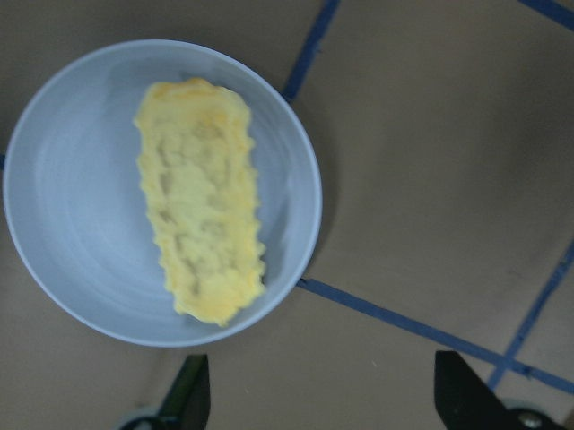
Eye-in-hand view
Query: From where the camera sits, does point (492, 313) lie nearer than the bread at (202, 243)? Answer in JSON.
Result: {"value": false}
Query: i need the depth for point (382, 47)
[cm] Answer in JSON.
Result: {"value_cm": 27.2}
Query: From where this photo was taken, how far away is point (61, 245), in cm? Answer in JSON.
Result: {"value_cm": 28.4}
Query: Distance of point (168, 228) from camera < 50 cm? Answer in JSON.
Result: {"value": true}
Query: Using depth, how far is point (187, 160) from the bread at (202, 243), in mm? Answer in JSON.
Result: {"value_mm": 50}
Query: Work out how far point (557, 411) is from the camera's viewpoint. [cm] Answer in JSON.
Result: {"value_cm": 34.0}
